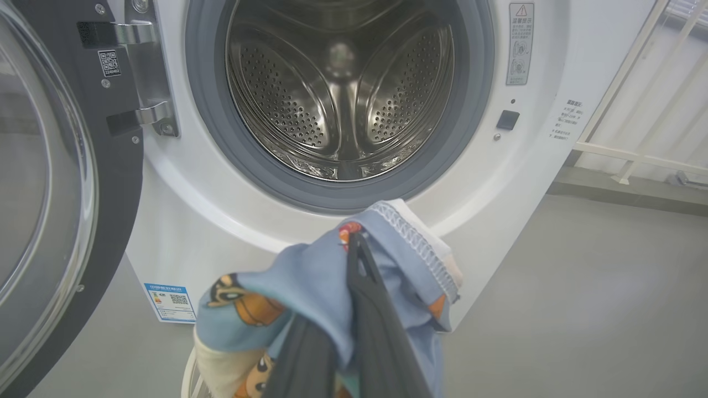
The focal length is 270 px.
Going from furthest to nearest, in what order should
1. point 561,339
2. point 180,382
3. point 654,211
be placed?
point 654,211
point 561,339
point 180,382

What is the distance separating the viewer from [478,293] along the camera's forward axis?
47.9cm

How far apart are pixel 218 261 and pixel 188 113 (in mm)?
216

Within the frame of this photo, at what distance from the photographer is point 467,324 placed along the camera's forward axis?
1.914ft

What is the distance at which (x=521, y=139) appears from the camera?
329mm

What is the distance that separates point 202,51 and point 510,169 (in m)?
0.373

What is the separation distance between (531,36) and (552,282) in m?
0.707

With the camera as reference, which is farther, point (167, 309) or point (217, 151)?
point (167, 309)

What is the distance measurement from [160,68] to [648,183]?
71.98 inches

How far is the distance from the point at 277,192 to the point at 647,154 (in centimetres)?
160.5

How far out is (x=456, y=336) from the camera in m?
0.556

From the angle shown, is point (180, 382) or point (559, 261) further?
point (559, 261)

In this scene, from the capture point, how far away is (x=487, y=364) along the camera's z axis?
517mm

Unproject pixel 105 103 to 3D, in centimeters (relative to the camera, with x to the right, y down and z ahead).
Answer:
(-20.1, -7.3, 21.5)

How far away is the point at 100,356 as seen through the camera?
428mm

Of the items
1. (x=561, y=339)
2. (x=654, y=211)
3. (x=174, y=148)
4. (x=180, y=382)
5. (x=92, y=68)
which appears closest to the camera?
(x=92, y=68)

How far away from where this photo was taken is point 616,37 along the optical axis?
0.860 ft

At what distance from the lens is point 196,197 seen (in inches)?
13.50

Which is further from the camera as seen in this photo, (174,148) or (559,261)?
(559,261)

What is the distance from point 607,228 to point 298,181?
4.035ft

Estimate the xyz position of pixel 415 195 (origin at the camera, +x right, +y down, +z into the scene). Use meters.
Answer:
(0.086, 0.005, 0.379)

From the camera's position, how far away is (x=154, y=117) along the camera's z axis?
0.269m

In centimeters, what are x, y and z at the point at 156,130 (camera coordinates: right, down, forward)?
(-21.2, -6.8, 29.0)
